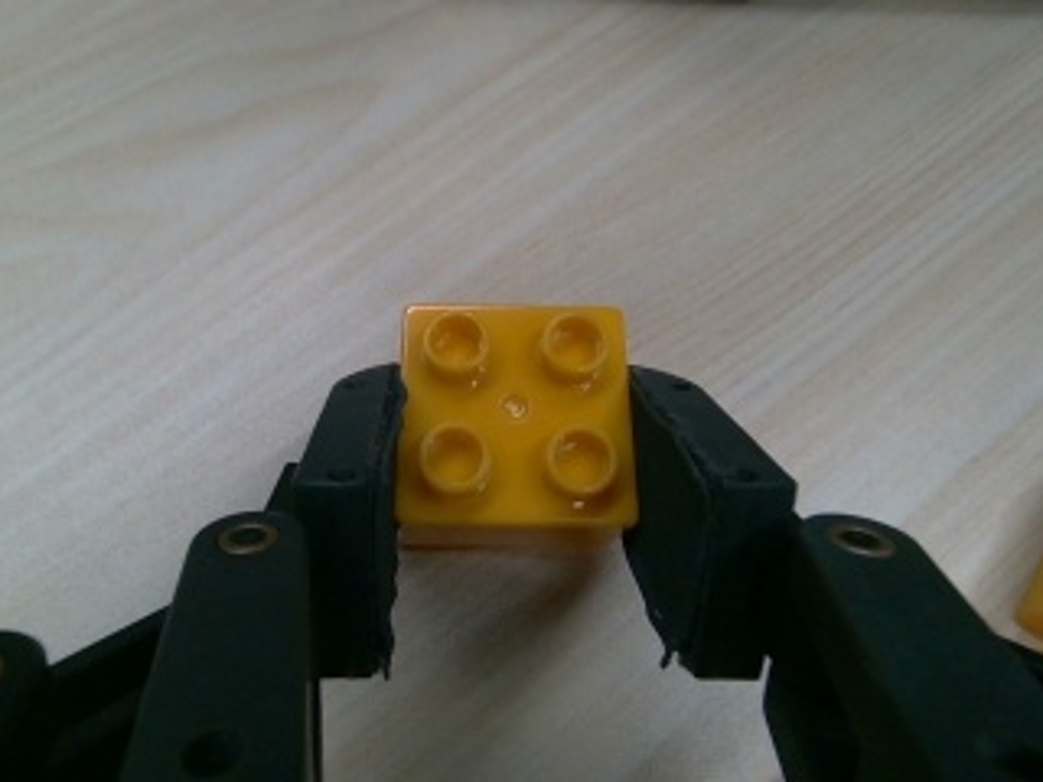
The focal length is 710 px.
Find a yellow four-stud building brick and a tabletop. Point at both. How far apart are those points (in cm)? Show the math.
Yellow four-stud building brick: pixel (513, 421), depth ~ 9.1 cm
Tabletop: pixel (86, 210), depth ~ 14.0 cm
Difference in the image plane ~ 9.0 cm
Depth difference = 14.0 - 9.1 = 4.9 cm
Straight-line distance = sqrt(difference in the image plane**2 + depth difference**2) = sqrt(9.0**2 + 4.9**2) = 10.2 cm
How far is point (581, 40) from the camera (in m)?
0.161
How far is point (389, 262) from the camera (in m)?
0.136
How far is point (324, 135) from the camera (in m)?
0.148
